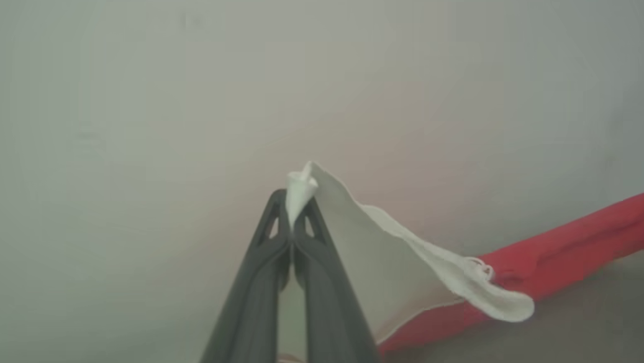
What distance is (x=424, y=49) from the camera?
13.44 inches

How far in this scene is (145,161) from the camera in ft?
0.982

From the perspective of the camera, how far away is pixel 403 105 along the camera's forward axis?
1.187ft

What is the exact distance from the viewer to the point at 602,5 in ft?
1.286

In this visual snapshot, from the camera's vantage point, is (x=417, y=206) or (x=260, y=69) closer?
(x=260, y=69)

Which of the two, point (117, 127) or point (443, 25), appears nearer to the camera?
point (117, 127)

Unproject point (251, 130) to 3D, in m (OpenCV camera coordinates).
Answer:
(-0.074, -0.054, 0.320)

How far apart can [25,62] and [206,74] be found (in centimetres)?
15.2

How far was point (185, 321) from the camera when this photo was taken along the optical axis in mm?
397

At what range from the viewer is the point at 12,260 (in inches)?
11.81

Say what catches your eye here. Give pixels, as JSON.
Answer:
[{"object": "garment", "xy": [404, 260]}]

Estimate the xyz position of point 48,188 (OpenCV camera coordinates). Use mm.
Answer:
(-272, 7, 282)

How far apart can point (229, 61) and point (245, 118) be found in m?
0.057

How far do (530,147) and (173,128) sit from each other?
47.3cm

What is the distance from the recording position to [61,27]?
23.5cm

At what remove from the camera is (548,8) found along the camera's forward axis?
0.368m

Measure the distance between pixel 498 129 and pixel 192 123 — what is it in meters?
0.386

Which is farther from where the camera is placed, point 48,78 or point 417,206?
point 417,206
